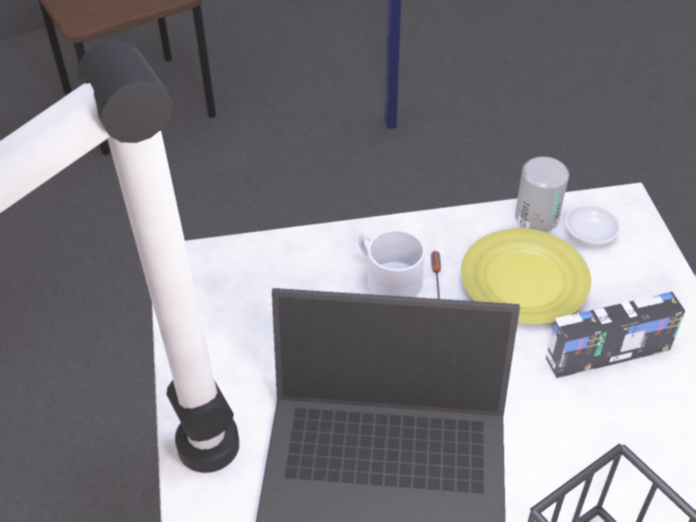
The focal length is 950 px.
<question>What distance separates the bowl @ 592,224 from the camera? Give it in m. A rough figure will do. Answer in JSON.</question>
<answer>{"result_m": 1.6}</answer>
<question>What's the length of the vector from the bowl @ 592,224 to the mug @ 395,257? Give it in m. A rough figure will do. Answer in JSON.</question>
<answer>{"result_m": 0.3}</answer>
<question>Estimate the camera's range to the can @ 541,194. Give it in m. A rough figure will do. Answer in JSON.</question>
<answer>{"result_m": 1.5}</answer>
<question>Given pixel 89,486 and pixel 615,260, return the one farther from the camera. Answer in JSON.</question>
<answer>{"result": "pixel 89,486"}</answer>
<question>Tell me the distance from the viewpoint to the mug @ 395,257. Give it in m. A rough figure will do. Answer in JSON.</question>
<answer>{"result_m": 1.5}</answer>
